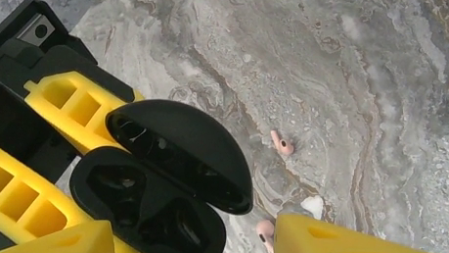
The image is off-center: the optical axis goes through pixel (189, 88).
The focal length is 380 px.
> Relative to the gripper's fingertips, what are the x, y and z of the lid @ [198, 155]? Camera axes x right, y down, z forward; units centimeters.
[0.1, -1.8, 0.8]
